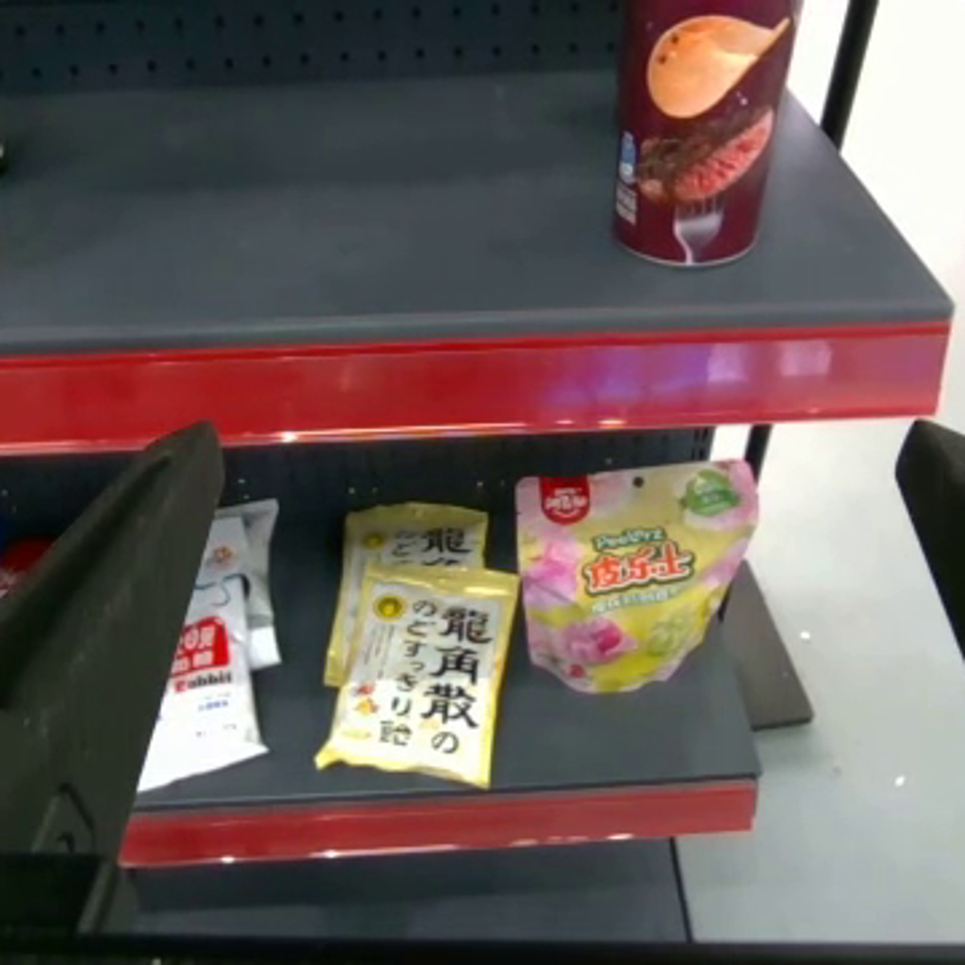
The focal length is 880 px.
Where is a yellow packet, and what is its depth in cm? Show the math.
Pixel: (416, 706)
Edge pixels: (353, 661), (499, 684)
Size in pixels = sqrt((499 - 353)**2 + (684 - 661)**2) = 148 px
Actual size ~ 12.3 cm
Depth = focal length * actual size / size in pixels = 880 * 12.3 / 148 = 73.1 cm
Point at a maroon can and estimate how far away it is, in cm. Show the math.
Pixel: (709, 52)
Edge pixels: (621, 128), (773, 134)
Size in pixels = sqrt((773 - 621)**2 + (134 - 128)**2) = 152 px
Actual size ~ 6.2 cm
Depth = focal length * actual size / size in pixels = 880 * 6.2 / 152 = 35.9 cm
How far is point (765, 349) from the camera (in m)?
0.36
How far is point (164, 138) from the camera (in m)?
0.51
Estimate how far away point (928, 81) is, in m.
2.82
